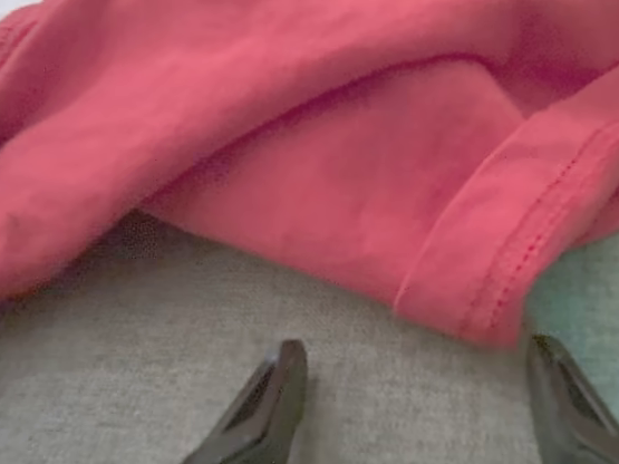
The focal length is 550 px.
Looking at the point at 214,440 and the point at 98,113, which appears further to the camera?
the point at 98,113

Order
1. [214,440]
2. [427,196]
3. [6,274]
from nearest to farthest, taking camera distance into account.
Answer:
[214,440] → [427,196] → [6,274]

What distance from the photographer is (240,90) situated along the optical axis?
0.358 ft

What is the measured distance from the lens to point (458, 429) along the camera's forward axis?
0.088m

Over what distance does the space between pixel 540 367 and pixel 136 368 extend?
8.3 cm

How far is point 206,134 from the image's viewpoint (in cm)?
11.0

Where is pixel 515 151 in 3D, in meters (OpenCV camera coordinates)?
(0.038, -0.015, 0.099)

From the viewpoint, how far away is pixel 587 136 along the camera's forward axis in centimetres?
10.3

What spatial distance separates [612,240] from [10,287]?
0.128 metres

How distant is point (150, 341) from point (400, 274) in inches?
2.33

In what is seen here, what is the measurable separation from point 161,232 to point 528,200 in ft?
0.316

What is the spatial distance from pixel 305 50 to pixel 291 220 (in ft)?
0.102

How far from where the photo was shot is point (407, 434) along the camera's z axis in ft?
0.298

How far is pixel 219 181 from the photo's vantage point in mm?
116

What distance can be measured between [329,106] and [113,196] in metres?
0.045

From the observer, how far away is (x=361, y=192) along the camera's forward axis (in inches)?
4.22

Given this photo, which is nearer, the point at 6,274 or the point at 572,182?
the point at 572,182

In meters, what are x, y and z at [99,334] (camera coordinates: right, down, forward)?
(-0.047, 0.023, 0.132)

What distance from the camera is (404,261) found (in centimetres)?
10.0

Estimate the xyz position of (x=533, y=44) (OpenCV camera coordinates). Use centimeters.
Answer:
(4.8, -4.1, 11.9)

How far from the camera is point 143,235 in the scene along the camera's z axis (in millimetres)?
153

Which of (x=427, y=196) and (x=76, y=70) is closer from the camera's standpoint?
(x=427, y=196)

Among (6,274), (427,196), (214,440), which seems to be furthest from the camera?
(6,274)
